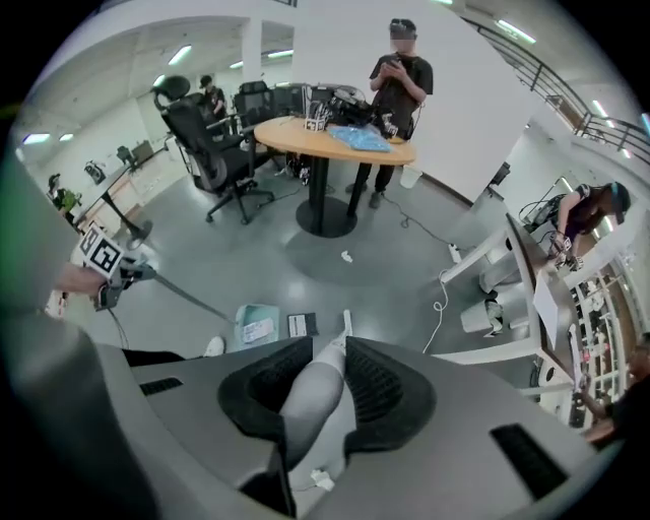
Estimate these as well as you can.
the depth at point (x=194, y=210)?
Approximately 134.5 cm
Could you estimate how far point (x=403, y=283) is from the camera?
Approximately 113.1 cm
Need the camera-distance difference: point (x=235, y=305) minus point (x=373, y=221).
Approximately -55.7 cm
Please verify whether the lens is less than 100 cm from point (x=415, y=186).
No
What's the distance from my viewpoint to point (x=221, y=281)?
Approximately 98.7 cm
